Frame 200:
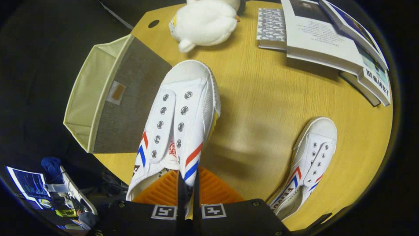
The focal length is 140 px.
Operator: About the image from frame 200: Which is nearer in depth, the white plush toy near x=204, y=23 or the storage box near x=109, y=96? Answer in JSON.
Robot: {"value": "storage box"}
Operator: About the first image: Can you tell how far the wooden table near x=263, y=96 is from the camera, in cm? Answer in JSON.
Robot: {"value_cm": 28.7}
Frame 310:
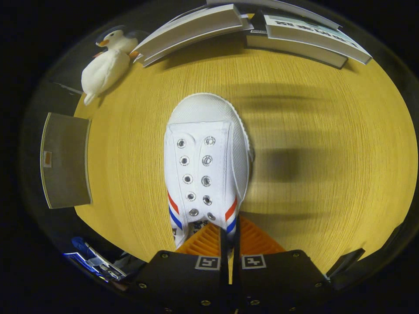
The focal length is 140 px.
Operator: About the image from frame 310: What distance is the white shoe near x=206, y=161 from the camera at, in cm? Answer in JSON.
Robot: {"value_cm": 11.5}
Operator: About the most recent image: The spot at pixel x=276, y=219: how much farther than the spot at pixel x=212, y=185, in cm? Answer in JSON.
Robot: {"value_cm": 2.3}
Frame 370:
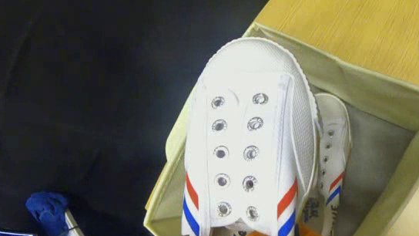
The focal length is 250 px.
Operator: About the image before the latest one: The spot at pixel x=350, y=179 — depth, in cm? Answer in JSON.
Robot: {"value_cm": 10.3}
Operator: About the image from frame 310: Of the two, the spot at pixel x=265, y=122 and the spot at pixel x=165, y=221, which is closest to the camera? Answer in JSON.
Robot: {"value": "spot at pixel x=265, y=122"}
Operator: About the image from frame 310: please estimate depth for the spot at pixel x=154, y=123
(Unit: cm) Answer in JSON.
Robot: {"value_cm": 21.0}
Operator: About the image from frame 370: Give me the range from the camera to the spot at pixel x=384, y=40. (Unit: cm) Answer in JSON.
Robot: {"value_cm": 30.0}
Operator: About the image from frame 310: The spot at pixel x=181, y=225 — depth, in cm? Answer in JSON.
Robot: {"value_cm": 12.3}
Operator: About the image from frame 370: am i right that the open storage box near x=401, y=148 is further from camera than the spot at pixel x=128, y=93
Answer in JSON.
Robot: {"value": false}
